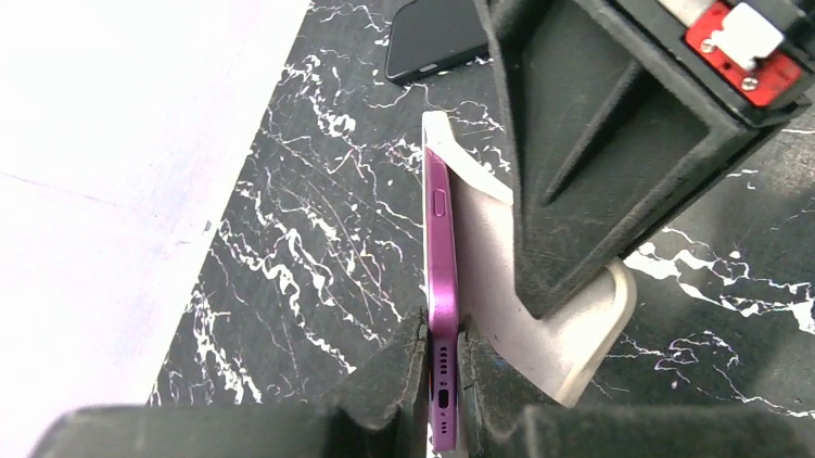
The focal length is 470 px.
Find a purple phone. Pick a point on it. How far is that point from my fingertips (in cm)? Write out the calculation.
Where the fingertips would meet: at (444, 321), depth: about 14.9 cm
Purple phone: at (438, 216), depth: about 15.8 cm
Ahead = object depth - fingertip depth = 15.8 - 14.9 = 0.9 cm
Right of the fingertips: about -0.2 cm
Down from the fingertips: about -3.4 cm
Total distance = sqrt(ahead^2 + right^2 + down^2) = sqrt(0.9^2 + (-0.2)^2 + (-3.4)^2) = 3.5 cm
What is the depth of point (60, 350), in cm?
58.6
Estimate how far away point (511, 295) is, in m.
0.16
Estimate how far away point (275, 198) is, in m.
0.53
